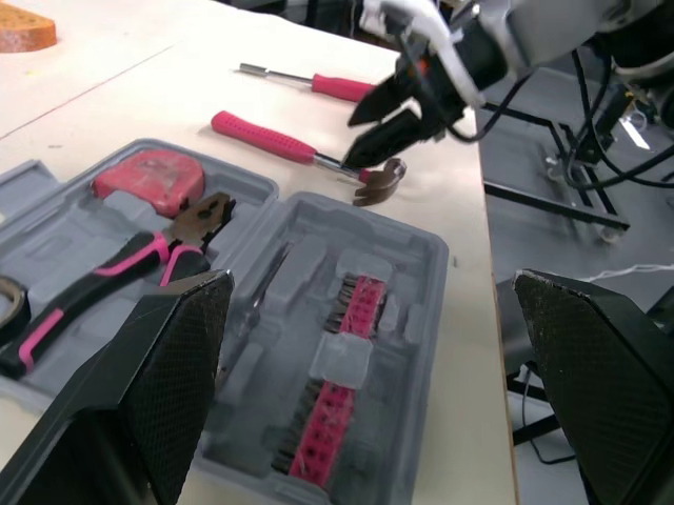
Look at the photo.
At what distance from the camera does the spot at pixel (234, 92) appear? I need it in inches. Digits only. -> 17.9
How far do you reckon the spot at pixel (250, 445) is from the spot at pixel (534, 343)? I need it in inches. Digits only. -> 5.4
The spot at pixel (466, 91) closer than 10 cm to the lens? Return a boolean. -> False
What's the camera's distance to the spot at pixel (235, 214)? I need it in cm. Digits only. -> 28.1
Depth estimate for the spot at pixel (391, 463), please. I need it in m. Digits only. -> 0.184
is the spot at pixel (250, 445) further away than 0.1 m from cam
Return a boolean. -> True
